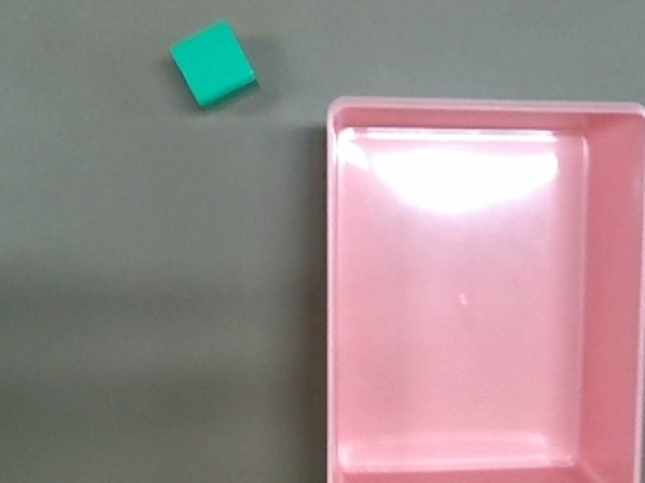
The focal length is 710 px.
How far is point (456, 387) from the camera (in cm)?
62.3
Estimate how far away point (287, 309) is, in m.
0.604
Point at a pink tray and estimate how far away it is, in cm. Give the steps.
Location: (487, 222)
Endpoints: (329, 317), (644, 317)
Size in pixels = 644 - 329 = 315 px
True size ≈ 25.5 cm
Distance = focal length * true size / size in pixels = 710 * 25.5 / 315 = 57.5 cm
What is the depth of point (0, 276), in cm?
58.0
